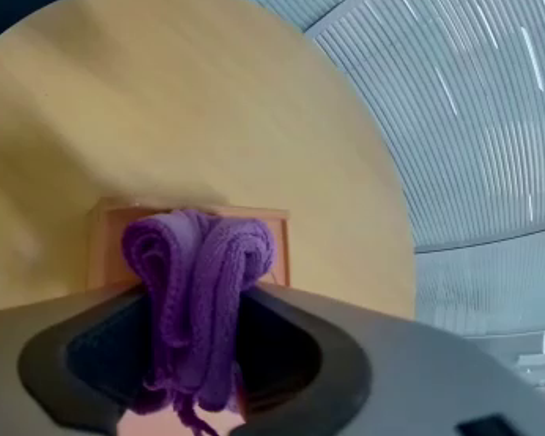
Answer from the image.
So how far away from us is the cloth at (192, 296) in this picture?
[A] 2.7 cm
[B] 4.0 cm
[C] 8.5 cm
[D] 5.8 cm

[C]

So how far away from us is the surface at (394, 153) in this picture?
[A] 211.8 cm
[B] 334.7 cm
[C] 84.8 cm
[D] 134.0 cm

[C]

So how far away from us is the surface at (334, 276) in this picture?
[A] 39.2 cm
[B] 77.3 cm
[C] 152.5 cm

[A]

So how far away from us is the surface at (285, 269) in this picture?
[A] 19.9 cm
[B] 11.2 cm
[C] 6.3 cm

[A]

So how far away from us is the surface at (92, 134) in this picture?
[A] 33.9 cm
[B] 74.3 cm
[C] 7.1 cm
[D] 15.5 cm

[D]

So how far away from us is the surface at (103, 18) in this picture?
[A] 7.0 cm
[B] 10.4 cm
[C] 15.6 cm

[C]

